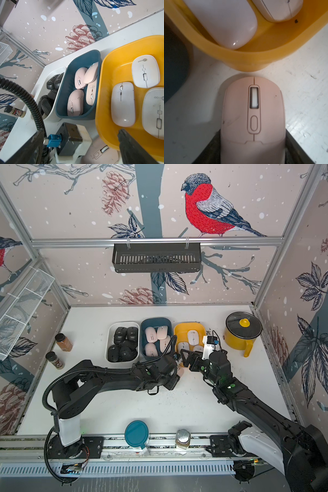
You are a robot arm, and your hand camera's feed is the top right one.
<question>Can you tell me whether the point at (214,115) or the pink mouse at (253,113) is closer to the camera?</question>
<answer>the pink mouse at (253,113)</answer>
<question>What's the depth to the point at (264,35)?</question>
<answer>~119 millimeters</answer>
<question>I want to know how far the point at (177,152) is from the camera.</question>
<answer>~101 millimeters</answer>
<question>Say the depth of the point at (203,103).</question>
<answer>~108 millimeters</answer>
